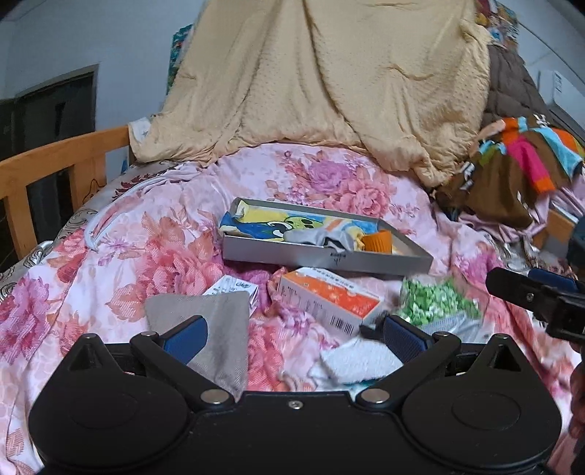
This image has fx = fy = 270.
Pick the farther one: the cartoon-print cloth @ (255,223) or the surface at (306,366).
The cartoon-print cloth @ (255,223)
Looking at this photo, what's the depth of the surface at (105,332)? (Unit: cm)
21.4 cm
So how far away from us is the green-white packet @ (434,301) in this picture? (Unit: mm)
350 mm
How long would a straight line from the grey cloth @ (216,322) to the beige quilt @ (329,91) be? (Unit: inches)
35.0 in
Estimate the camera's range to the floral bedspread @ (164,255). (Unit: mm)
316 mm
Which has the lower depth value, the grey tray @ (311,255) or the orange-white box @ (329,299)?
The orange-white box
